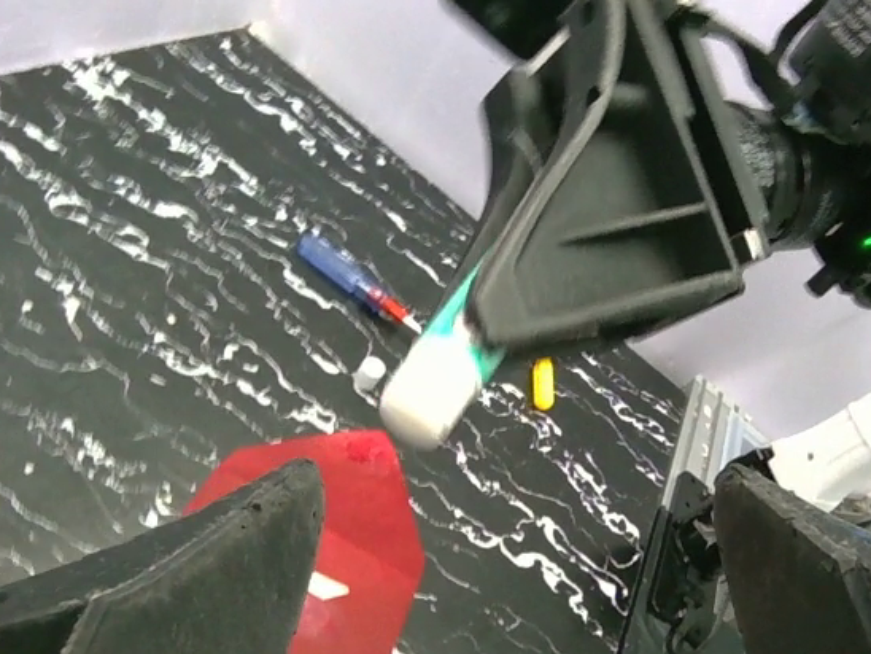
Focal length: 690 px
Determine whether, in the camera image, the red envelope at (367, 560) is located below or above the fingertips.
below
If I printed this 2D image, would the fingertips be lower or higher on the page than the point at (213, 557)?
higher
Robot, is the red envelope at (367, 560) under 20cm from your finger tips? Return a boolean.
false
